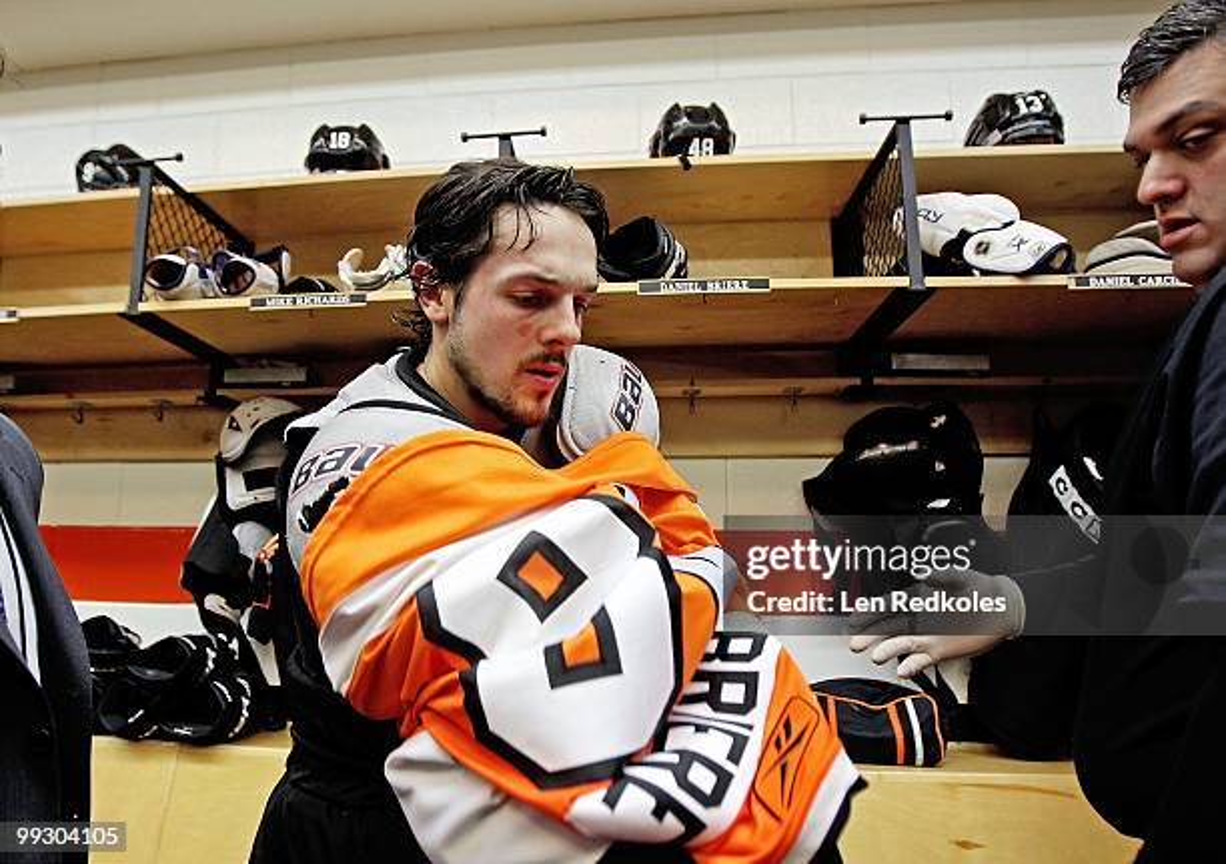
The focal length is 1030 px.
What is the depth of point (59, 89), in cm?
326.5
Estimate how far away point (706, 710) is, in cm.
118.5
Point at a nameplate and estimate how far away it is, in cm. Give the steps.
Pixel: (704, 285)
Opposite edges: (640, 287), (770, 285)
Span in the image = sqrt((770 - 640)^2 + (287 - 285)^2) = 130 px
True span: about 29.0 cm
Depth = focal length * true span / span in the image = 1030 * 29.0 / 130 = 229.8 cm
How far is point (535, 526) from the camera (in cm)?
117.9
